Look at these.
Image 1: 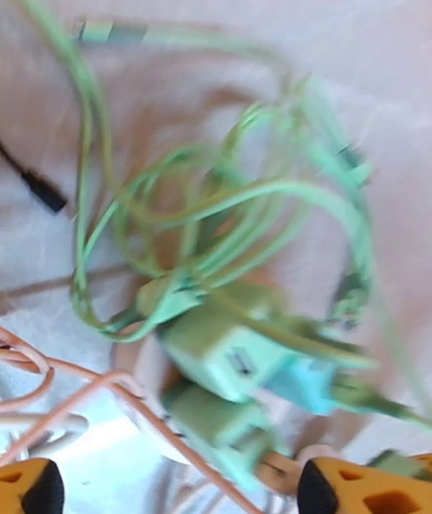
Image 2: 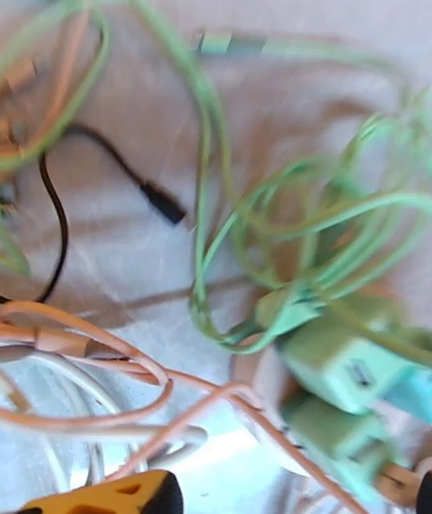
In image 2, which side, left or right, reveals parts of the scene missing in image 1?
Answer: left
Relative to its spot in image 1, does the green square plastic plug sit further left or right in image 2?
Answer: right
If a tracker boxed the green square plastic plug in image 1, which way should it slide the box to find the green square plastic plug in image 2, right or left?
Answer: right
